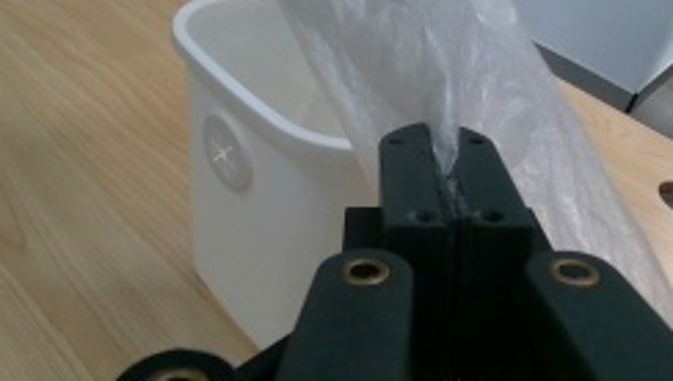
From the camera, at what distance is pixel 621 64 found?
1.797 meters

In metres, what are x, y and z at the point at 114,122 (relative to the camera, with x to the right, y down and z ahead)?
(-0.159, -0.049, 0.441)

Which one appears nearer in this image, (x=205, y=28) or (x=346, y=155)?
(x=346, y=155)

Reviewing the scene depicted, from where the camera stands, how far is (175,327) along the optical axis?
1.065ft

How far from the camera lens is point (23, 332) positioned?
0.311m

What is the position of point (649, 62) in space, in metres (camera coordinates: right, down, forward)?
(0.959, -0.391, 1.744)

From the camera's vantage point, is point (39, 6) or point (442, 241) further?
point (39, 6)

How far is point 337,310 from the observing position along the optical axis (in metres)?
0.064

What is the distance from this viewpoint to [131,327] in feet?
1.054

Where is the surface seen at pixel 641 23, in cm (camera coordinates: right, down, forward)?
(91.6, -50.0, 170.4)

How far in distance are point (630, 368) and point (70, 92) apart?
0.472 metres

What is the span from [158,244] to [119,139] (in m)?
0.104

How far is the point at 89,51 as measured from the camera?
19.89 inches

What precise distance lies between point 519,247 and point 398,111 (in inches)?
2.43

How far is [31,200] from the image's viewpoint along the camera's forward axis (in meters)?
0.375

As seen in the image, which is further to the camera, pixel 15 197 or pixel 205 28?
pixel 15 197

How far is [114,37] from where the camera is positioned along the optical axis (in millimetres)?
529

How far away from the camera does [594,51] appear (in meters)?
1.827

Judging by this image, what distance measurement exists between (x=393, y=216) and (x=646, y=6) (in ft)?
6.272

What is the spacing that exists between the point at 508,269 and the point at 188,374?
0.133ft

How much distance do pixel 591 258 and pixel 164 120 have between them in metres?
0.416

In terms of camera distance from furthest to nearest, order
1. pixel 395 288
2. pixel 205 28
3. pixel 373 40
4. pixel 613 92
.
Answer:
pixel 613 92 > pixel 205 28 > pixel 373 40 > pixel 395 288

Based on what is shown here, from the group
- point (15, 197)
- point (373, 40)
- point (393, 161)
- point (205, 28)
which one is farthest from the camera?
point (15, 197)
